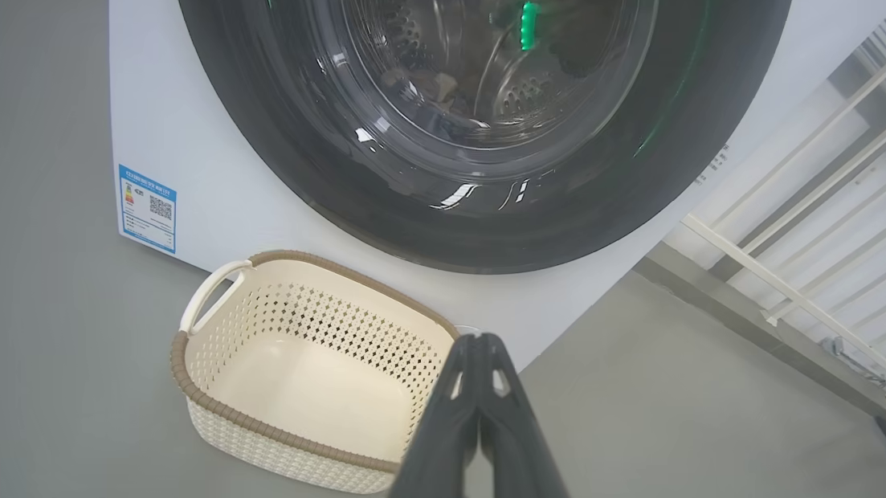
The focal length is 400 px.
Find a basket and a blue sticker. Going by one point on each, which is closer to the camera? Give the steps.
Basket: pixel (308, 357), depth ≈ 54.3 cm
Blue sticker: pixel (144, 194), depth ≈ 45.1 cm
Compare the depths: 45.1 < 54.3
Closer to the camera: blue sticker
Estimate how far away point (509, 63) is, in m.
0.371
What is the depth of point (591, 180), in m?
0.369
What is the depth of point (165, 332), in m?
0.471
